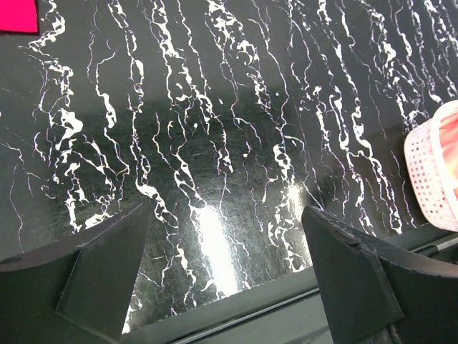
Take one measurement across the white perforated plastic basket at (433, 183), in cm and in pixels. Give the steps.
Real size ≈ 18.8 cm
Opposite edges: (431, 118), (431, 223)
Size in the image = 223 − 118 = 105 px
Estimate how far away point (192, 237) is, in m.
0.401
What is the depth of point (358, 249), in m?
0.087
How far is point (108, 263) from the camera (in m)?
0.098
